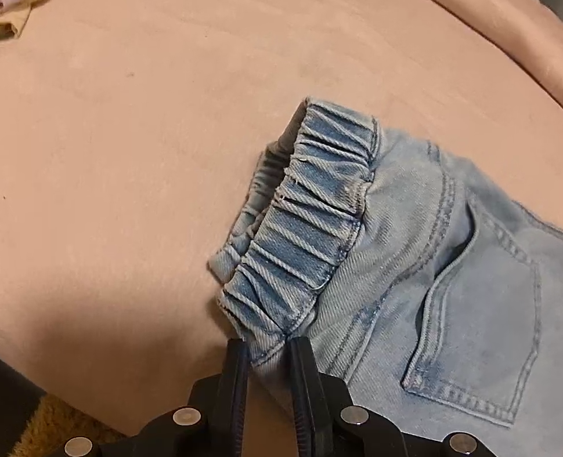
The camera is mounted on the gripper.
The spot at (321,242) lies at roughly 13.0 cm from the camera.
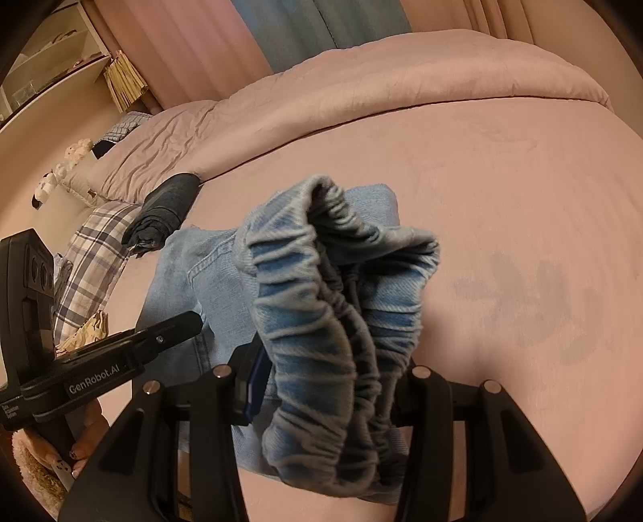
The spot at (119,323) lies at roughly 42.9 cm from the camera.
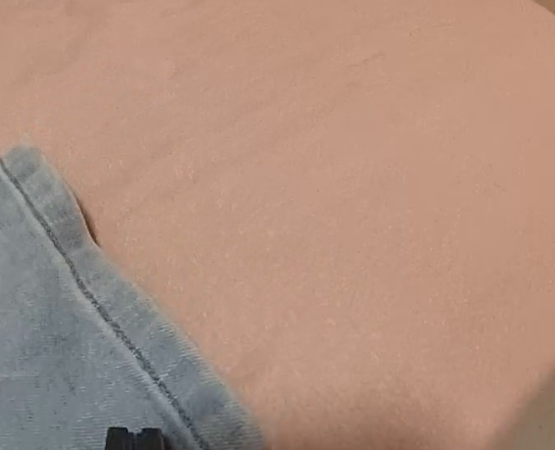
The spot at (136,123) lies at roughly 20.6 cm from the camera.
